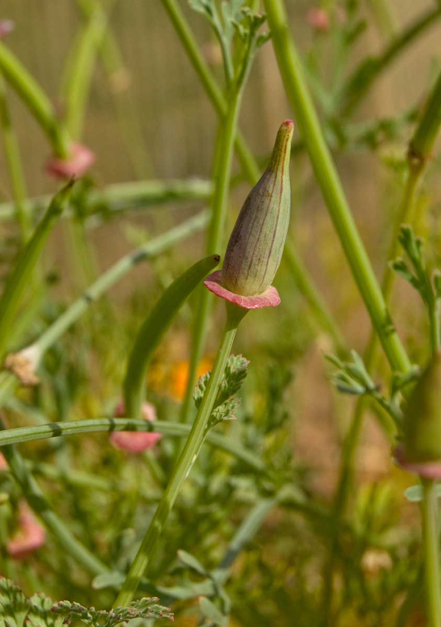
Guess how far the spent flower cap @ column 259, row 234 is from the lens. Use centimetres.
16.3 cm
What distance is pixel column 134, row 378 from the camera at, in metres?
0.199 m
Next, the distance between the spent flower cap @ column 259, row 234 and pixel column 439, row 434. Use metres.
0.043 m
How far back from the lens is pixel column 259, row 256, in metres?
0.165 m
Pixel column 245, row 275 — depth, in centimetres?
16.6 cm
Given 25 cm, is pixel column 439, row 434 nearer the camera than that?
Yes
